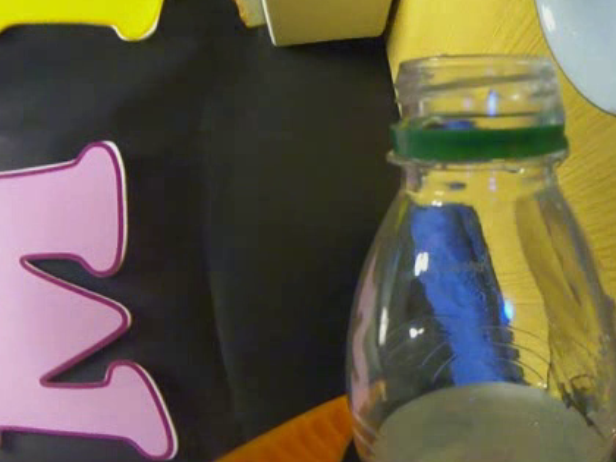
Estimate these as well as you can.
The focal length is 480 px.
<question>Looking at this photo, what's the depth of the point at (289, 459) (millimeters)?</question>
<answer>102 mm.</answer>
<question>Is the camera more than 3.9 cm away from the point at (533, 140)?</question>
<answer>Yes.</answer>
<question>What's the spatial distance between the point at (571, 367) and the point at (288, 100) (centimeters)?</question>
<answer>51.9 cm.</answer>
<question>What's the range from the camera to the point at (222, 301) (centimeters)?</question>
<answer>46.7 cm.</answer>
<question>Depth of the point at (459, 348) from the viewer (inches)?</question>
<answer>3.2 in.</answer>
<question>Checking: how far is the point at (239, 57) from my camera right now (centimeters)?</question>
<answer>55.0 cm.</answer>
